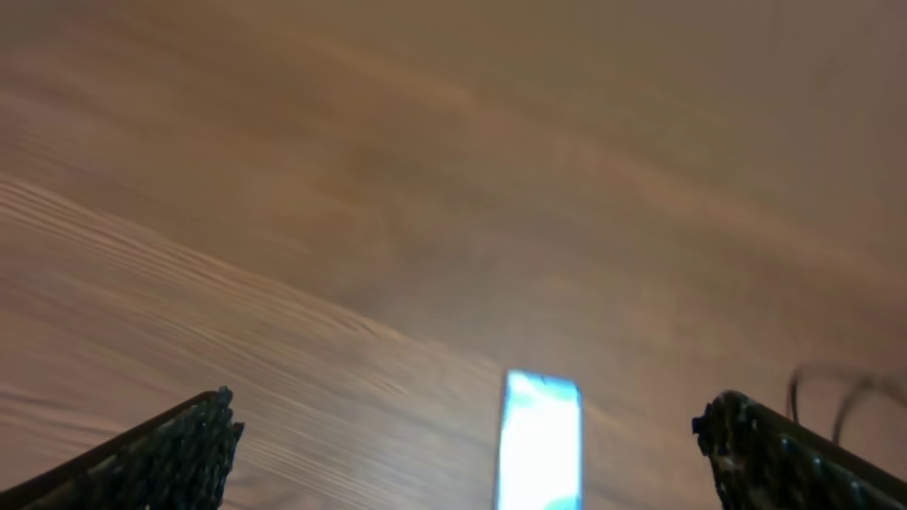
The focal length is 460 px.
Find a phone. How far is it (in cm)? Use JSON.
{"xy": [540, 451], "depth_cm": 42.8}
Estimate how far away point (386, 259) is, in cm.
48.9
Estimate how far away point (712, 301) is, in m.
0.553
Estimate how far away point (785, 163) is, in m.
0.604
